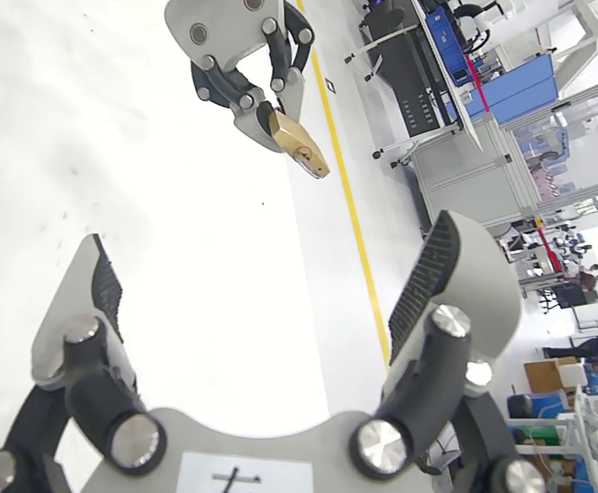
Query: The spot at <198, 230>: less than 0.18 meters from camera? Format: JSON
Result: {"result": false}
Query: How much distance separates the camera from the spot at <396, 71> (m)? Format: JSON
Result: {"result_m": 2.94}
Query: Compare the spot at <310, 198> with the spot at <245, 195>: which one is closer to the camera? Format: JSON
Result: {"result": "spot at <245, 195>"}
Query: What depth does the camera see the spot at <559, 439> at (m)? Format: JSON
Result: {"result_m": 2.71}
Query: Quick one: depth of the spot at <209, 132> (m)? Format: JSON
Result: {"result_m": 0.46}
